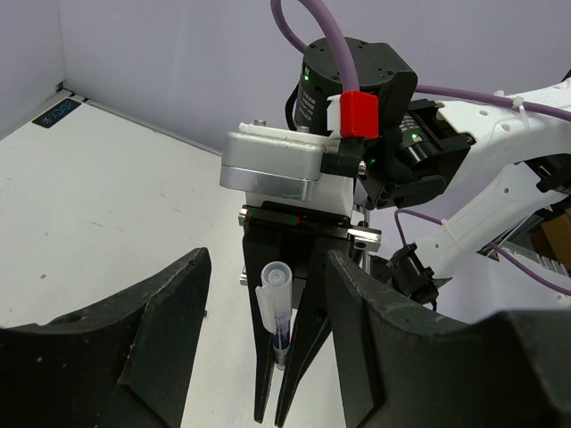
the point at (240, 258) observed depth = 61.2 cm
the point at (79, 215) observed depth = 56.2 cm
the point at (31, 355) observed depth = 4.7 cm
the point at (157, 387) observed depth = 9.0 cm
